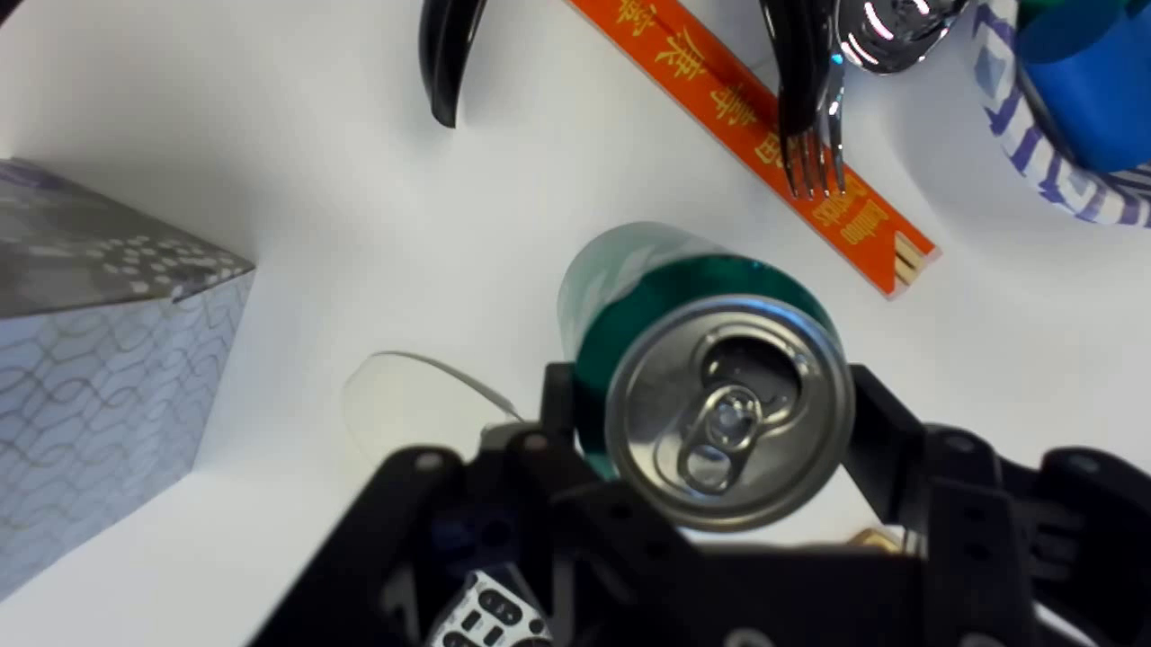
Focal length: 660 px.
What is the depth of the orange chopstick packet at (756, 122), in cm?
25.2
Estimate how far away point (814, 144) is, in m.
0.265
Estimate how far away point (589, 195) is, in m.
0.283
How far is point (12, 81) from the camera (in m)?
0.282
